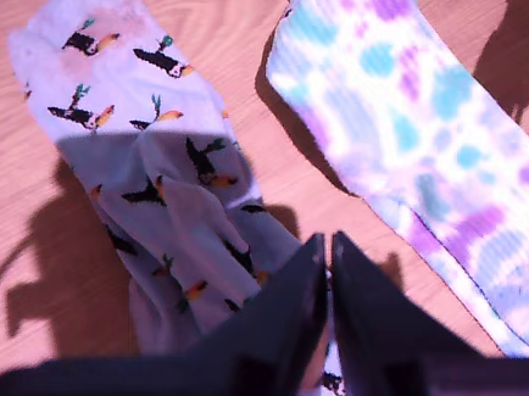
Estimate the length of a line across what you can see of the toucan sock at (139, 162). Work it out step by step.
Physical size ≈ 7.4 cm
Opposite edges: (87, 190), (227, 115)
Size in the image = √((227 - 87)² + (190 - 115)²) = 159 px
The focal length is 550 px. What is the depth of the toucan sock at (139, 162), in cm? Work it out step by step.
Distance from the camera = focal length · physical size / size in the image = 550 · 7.4 / 159 = 25.6 cm
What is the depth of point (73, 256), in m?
0.268
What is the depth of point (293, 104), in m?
0.268
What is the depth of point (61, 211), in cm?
27.4
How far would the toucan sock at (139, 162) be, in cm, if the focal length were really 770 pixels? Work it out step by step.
Distance from the camera = focal length · physical size / size in the image = 770 · 7.4 / 159 = 35.8 cm
